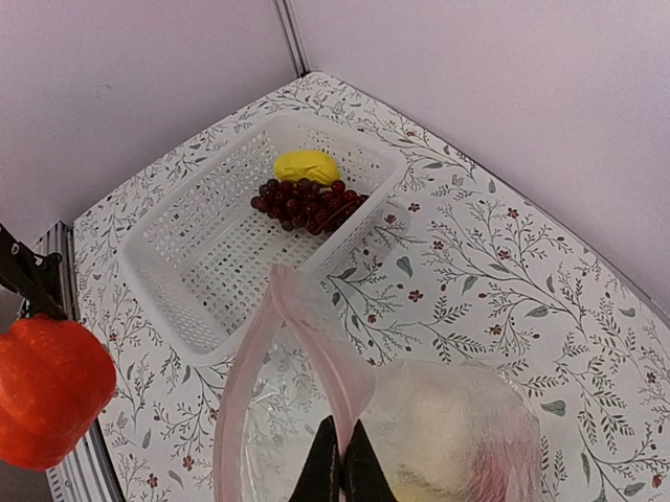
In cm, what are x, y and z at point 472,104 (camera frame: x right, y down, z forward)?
(20.6, -21.9, 48.3)

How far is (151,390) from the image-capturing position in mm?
416

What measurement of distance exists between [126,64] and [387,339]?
28.91 inches

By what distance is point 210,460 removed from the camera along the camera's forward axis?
35.0cm

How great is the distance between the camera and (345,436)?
8.5 cm

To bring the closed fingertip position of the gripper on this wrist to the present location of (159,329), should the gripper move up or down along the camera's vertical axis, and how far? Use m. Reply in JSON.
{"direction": "down", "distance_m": 0.036}

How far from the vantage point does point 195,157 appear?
699mm

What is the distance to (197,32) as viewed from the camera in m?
0.648

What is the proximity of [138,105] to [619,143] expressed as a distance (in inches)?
34.39

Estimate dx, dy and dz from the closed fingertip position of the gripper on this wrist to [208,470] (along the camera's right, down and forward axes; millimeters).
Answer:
(-151, 207, 252)

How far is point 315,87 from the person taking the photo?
0.763 meters

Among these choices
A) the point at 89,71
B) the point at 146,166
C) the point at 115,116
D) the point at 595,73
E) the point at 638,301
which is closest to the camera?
the point at 595,73

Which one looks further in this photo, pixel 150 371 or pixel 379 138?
pixel 379 138

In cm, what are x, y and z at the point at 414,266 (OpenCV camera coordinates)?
(10.0, 2.2, 45.3)

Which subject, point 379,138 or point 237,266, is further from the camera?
point 379,138

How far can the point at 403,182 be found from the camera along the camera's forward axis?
21.21 inches

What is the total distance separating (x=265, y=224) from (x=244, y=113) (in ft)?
1.184

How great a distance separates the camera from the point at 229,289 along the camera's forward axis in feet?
1.588

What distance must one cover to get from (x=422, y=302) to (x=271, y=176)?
327 millimetres

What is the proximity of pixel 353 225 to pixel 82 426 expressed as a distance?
31.2cm

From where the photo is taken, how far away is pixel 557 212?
45.8 centimetres

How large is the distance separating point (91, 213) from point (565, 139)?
0.903 meters

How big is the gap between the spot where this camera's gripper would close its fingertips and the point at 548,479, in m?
0.340

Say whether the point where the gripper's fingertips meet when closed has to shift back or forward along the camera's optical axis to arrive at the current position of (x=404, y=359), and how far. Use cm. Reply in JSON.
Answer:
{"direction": "forward", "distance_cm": 29.1}

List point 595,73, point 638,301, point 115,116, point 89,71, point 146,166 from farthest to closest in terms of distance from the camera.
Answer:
1. point 146,166
2. point 115,116
3. point 89,71
4. point 638,301
5. point 595,73

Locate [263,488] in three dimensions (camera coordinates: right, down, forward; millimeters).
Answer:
(-79, 260, 322)

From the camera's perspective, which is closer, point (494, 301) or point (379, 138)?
point (494, 301)
